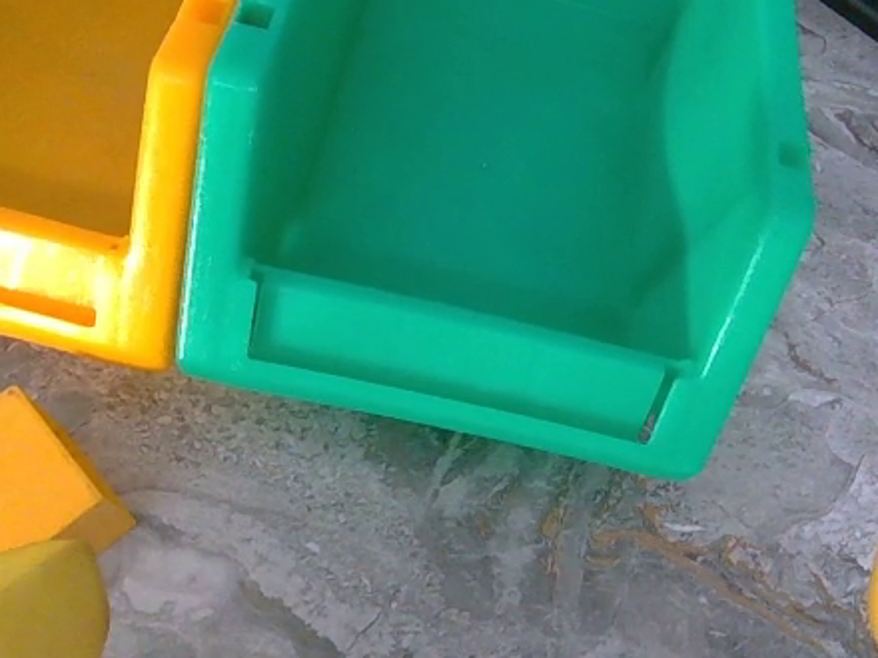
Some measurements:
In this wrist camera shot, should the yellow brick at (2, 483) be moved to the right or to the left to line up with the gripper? right
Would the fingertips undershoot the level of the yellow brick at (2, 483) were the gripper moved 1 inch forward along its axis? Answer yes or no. Yes.
